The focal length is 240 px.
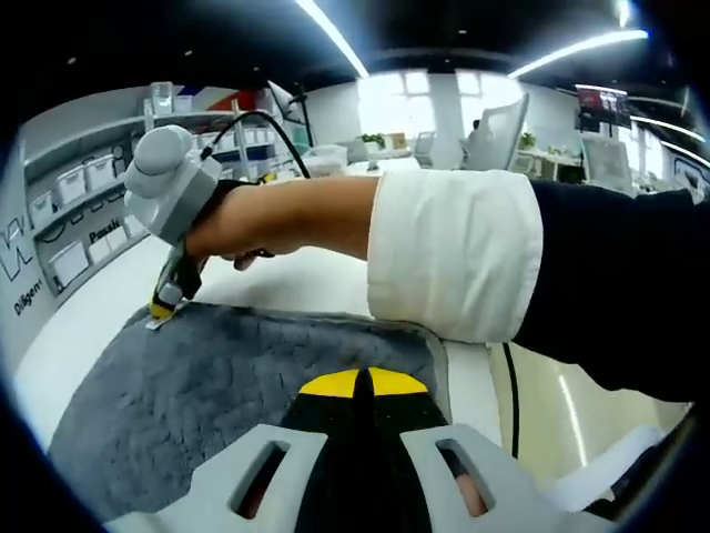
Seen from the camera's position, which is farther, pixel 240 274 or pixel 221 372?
pixel 240 274

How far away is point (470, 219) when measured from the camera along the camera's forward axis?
11.2 centimetres

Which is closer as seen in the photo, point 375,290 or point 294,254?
point 375,290

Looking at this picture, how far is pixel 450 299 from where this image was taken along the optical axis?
0.12 m

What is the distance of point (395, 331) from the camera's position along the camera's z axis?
15.1cm

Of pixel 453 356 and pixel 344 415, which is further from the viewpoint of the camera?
pixel 453 356

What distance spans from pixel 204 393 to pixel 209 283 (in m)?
0.17

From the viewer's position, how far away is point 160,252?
40.4 centimetres

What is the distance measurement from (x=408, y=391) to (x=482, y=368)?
0.06 meters

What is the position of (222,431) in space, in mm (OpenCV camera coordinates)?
(-81, 98, 95)

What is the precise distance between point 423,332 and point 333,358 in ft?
0.20

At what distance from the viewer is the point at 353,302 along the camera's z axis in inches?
7.40

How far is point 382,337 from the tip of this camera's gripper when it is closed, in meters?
0.03

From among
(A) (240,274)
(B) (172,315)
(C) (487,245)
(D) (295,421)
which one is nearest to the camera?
(D) (295,421)

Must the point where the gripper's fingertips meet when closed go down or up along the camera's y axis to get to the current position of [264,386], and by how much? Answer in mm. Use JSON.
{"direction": "down", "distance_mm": 26}

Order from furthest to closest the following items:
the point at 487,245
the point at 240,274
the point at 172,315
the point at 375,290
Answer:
the point at 240,274 > the point at 172,315 > the point at 375,290 > the point at 487,245

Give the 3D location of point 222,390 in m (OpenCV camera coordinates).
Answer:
(-0.093, 0.085, 0.124)

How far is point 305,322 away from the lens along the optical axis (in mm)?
167

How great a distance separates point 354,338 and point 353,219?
0.08m

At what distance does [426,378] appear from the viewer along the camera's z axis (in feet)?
0.38

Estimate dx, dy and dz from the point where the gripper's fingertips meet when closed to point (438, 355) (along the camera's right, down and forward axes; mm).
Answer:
(50, 3, 2)

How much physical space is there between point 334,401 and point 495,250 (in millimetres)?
103

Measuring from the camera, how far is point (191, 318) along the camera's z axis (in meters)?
0.19

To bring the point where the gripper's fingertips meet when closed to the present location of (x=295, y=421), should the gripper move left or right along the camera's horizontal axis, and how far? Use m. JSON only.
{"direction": "left", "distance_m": 0.020}

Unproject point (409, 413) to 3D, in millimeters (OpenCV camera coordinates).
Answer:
(18, 54, 72)

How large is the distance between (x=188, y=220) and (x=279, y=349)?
0.13m

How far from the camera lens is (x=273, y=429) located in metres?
0.06
